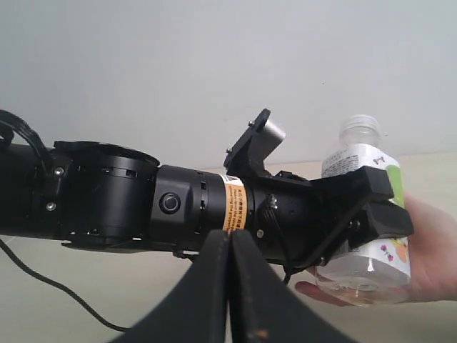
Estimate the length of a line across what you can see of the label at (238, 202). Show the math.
Physical size ≈ 1.4 cm
Opposite edges: (226, 203), (246, 202)
Size in the image = √((246 - 226)² + (203 - 202)²) = 20 px
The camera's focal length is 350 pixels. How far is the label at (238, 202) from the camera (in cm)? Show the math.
Depth = focal length · physical size / size in the image = 350 · 1.4 / 20 = 24.5 cm
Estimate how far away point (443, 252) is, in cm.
25.7
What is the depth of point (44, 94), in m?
0.964
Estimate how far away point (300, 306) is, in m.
0.074
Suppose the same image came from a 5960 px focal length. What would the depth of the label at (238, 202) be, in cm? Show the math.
Depth = focal length · physical size / size in the image = 5960 · 1.4 / 20 = 417.2 cm
